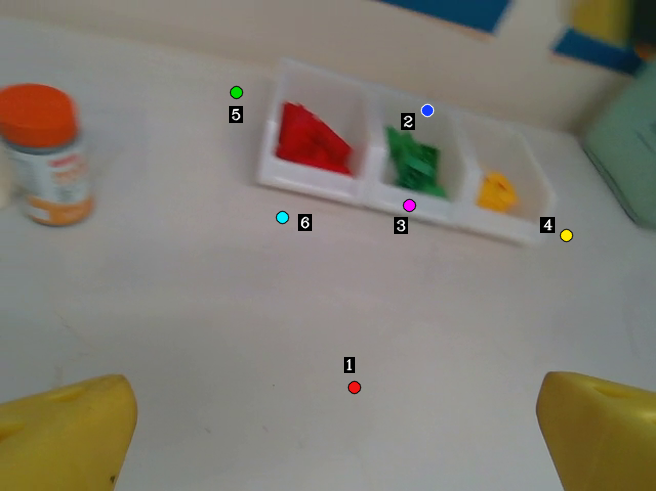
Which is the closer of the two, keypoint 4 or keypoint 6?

Keypoint 6

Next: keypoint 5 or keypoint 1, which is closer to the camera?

Keypoint 1

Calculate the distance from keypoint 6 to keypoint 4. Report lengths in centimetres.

Approximately 42.6 centimeters

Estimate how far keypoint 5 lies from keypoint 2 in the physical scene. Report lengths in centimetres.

Approximately 26.4 centimeters

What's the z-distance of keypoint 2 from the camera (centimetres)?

Approximately 55.4 centimeters

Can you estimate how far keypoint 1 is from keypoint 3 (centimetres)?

Approximately 21.6 centimeters

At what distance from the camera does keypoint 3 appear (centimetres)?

Approximately 46.0 centimeters

